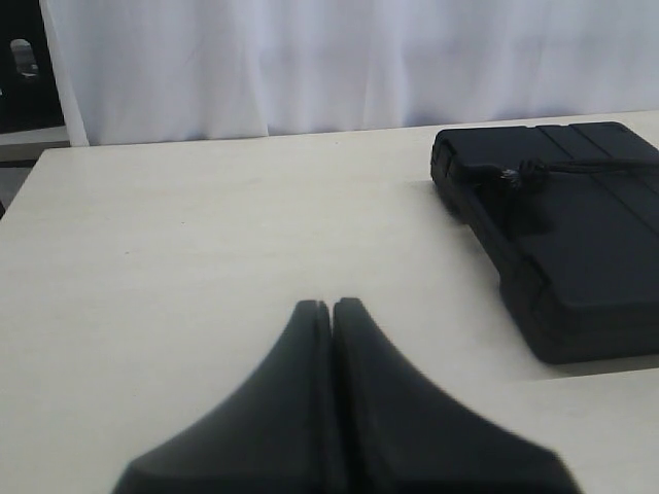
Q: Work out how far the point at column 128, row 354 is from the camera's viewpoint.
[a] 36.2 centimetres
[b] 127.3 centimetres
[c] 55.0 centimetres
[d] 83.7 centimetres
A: a
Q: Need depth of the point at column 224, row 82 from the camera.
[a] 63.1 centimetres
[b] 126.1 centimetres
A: a
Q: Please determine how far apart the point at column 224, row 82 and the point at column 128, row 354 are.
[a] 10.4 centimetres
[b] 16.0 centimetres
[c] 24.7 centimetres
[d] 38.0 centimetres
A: d
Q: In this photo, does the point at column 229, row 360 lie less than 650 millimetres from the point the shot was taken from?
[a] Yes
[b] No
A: a
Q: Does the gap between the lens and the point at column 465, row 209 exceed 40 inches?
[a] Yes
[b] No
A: b
